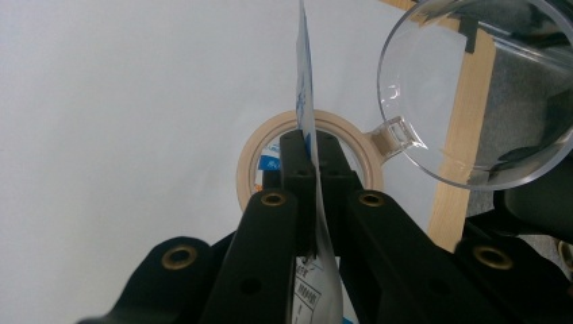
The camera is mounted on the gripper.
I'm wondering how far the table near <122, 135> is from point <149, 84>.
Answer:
Around 50 millimeters.
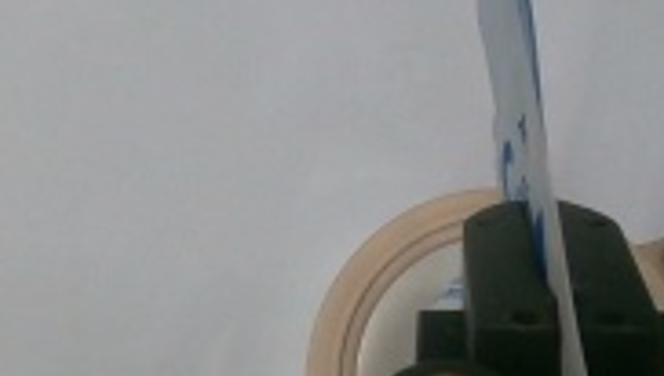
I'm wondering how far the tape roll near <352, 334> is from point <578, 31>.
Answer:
Around 168 millimeters.
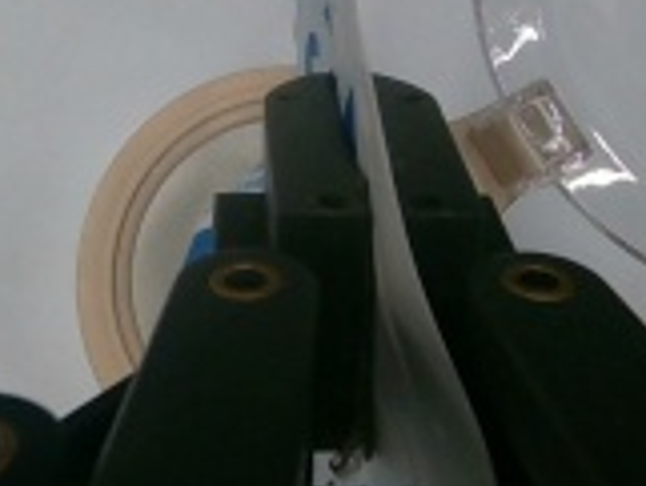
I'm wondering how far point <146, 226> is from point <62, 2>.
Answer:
Around 121 millimeters.
